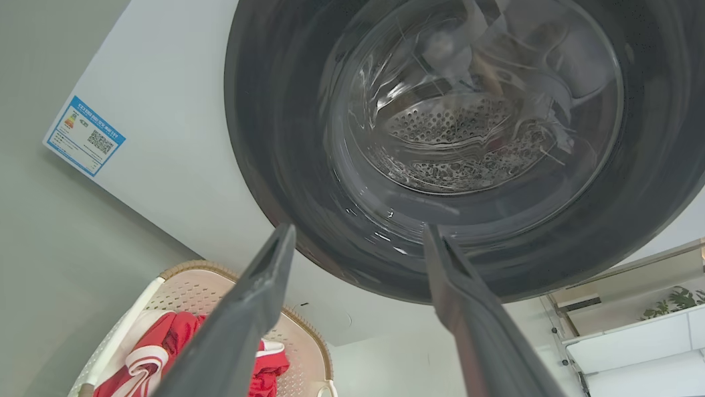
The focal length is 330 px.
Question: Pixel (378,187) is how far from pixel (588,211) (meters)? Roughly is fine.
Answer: It comes to 0.25 meters.

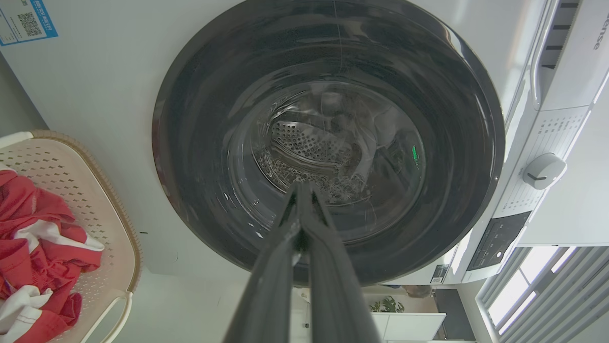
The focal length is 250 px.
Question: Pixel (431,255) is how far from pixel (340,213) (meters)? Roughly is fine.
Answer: It comes to 0.17 meters.

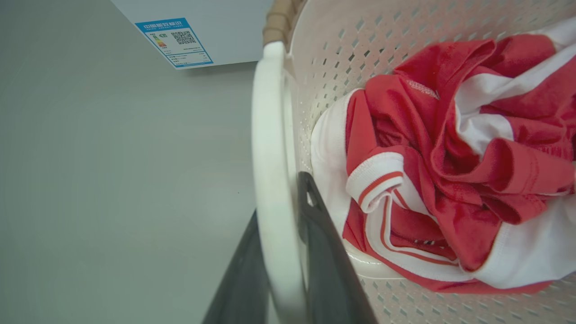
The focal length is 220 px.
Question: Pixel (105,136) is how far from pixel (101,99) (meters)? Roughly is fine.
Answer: It comes to 0.06 meters.

